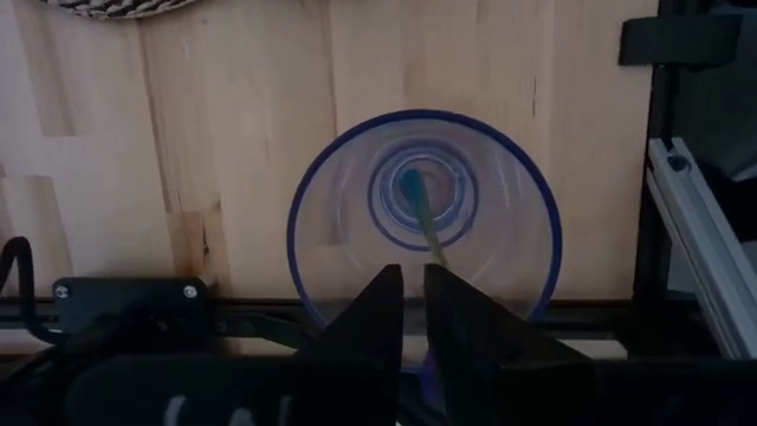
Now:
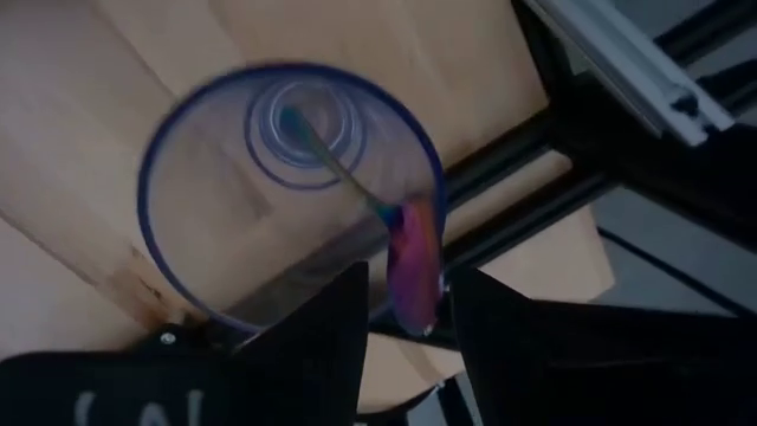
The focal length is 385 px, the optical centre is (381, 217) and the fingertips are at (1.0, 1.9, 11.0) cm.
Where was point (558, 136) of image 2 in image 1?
[629, 333]
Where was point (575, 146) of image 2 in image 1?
[641, 347]
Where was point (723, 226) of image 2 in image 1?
out of view
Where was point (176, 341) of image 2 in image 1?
[195, 298]
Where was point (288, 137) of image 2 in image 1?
[401, 194]
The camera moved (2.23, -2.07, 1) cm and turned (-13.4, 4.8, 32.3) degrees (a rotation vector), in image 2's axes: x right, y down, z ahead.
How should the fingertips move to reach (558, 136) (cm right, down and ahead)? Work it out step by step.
Same point in image 1: (629, 333)
Lens distortion: small
With the camera's turn undone = (629, 333) rotated by (13.4, -4.8, -32.3) degrees = (585, 109)
Shift in x = 585 - 558 = 27 px
Pixels from centre = 585 - 381 = 204 px
Depth = (focal length * move right - pixels from centre * move ahead) / shift = (385 * 2.23 - 204 * 1) / 27 = (858.55 - 204) / 27 = 654.55 / 27 = 24.2 cm
Right of the camera = (x - centre x) * depth / focal length = (558 - 381) * 24.2 / 385 = 11.1 cm
Down from the camera = (y - centre y) * depth / focal length = (136 - 217) * 24.2 / 385 = -5.1 cm
Offset = (right, down, depth) - fingertips = (11.1, -5.1, 24.2) - (1.0, 1.9, 11.0) = (10.1, -7.0, 13.2) cm
Between the fingers? no
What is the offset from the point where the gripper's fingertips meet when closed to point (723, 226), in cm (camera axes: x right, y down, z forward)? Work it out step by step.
Same point in image 1: out of view, so can't triangulate
Estimated depth ~ 14.8 cm
Right of the camera ~ 13.3 cm
Down from the camera ~ 0.4 cm
Offset = (right, down, depth) - fingertips = (13.3, 0.4, 14.8) - (1.0, 1.9, 11.0) = (12.3, -1.5, 3.8) cm
Between the fingers? no
